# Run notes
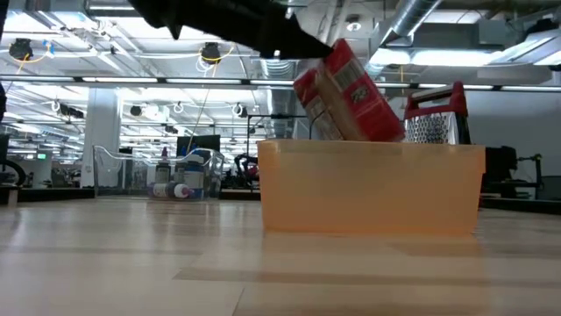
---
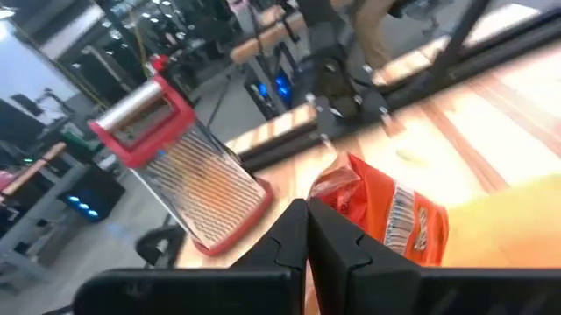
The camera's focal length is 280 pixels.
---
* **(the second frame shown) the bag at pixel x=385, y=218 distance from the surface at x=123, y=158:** 0.3 meters
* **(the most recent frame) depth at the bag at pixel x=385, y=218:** 0.1 meters
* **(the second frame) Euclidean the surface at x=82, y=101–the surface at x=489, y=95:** 5.2 meters
